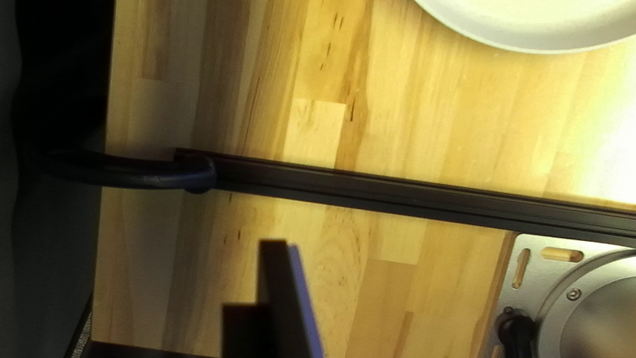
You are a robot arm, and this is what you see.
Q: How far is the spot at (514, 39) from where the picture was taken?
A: Around 49.9 cm
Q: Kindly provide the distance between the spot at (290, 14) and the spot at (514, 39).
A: Around 13.5 cm
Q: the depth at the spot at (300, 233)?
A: Around 53.7 cm
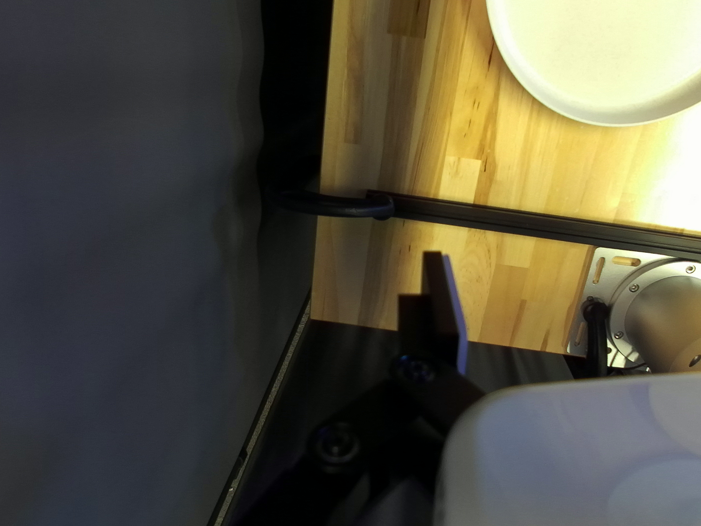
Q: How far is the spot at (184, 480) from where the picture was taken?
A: Around 56.2 cm
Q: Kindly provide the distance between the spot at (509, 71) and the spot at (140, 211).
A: Around 33.5 cm
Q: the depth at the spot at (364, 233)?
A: Around 53.4 cm
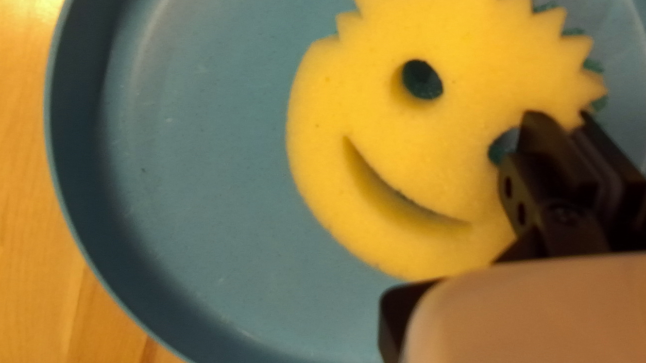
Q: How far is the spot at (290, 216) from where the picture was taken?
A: Around 22.6 cm
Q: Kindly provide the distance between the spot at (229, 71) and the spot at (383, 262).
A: Around 9.2 cm
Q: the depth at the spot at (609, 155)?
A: Around 12.3 cm
